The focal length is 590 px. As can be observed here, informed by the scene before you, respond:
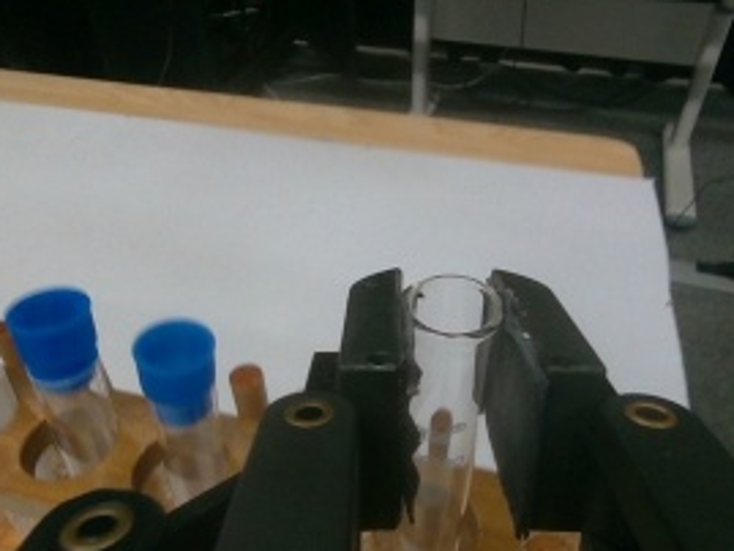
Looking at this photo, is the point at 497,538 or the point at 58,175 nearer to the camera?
the point at 497,538

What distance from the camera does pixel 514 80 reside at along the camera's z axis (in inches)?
79.13

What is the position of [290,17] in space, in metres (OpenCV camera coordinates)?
(-0.269, -0.916, 2.134)

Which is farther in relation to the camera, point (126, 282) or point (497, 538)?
point (126, 282)

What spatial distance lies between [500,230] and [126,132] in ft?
0.969

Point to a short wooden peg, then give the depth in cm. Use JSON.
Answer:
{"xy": [249, 385], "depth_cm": 17.4}

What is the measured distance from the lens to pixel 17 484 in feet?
0.453

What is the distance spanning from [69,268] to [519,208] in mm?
268

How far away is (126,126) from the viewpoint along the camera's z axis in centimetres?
46.7

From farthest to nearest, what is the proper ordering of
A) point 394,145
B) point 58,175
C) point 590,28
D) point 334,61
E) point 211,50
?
point 334,61, point 211,50, point 590,28, point 394,145, point 58,175

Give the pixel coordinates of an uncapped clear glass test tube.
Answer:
(451,375)

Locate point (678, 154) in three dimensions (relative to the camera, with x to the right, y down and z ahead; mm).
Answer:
(827, -323, 1550)

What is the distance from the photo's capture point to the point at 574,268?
1.068 ft

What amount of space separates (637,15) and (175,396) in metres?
1.700

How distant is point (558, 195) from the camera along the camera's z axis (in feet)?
1.252

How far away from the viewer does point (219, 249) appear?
346 mm

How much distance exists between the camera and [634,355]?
0.904ft

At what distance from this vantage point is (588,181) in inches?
15.51

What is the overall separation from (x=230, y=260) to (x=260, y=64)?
1818 mm
